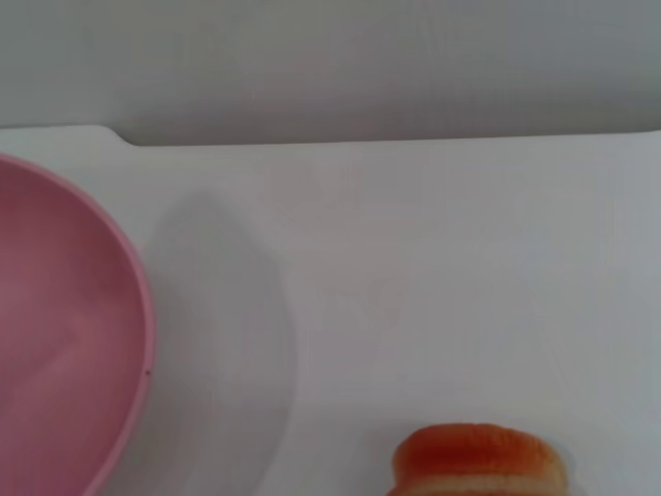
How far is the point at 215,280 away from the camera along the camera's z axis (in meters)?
0.332

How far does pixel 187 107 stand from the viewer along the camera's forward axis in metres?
0.416

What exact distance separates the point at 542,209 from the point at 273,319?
5.60 inches

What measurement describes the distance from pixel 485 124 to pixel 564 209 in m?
0.085

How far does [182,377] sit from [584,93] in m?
0.250

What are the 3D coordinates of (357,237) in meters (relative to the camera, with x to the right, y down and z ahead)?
(0.011, -0.006, 0.326)

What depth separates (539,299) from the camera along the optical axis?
277 mm

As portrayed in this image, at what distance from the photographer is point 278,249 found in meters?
0.335

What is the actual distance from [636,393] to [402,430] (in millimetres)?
91

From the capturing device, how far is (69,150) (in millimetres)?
449

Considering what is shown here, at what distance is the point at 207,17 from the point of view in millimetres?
350

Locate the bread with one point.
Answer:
(480, 459)

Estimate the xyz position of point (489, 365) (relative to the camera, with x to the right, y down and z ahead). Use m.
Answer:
(0.064, 0.049, 0.264)

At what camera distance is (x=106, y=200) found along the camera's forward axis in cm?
40.1

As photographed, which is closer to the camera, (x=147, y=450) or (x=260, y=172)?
(x=147, y=450)

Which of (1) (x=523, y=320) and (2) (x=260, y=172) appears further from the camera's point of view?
(2) (x=260, y=172)

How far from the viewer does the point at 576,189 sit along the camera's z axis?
0.308 metres
